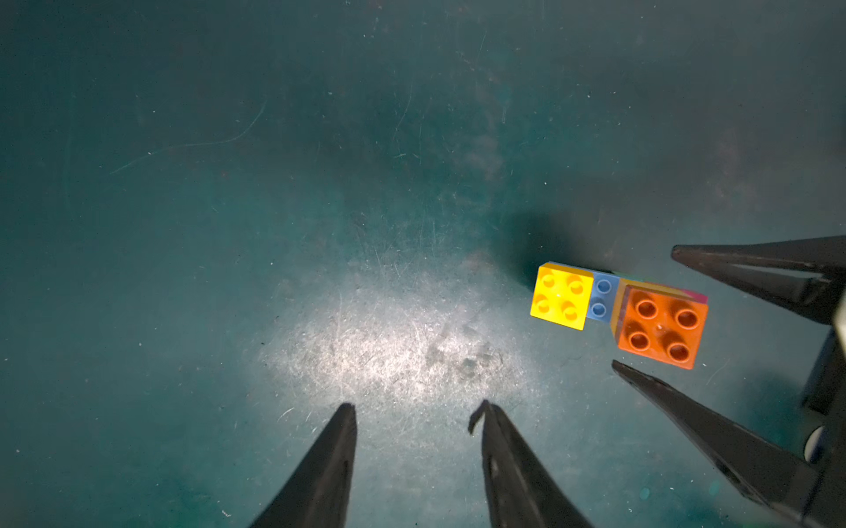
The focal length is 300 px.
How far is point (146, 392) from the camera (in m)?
0.207
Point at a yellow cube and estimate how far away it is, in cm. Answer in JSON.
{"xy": [565, 284], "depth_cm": 18.5}
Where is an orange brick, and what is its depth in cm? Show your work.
Pixel: (662, 320)
Edge pixels: (651, 358), (668, 293)
Size in the image = √((668 - 651)² + (358 - 293)²) = 67 px
Actual size ≈ 3.3 cm
Distance from the camera = focal length × actual size / size in the image = 300 × 3.3 / 67 = 14.8 cm
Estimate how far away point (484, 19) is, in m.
0.210
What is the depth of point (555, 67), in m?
0.222
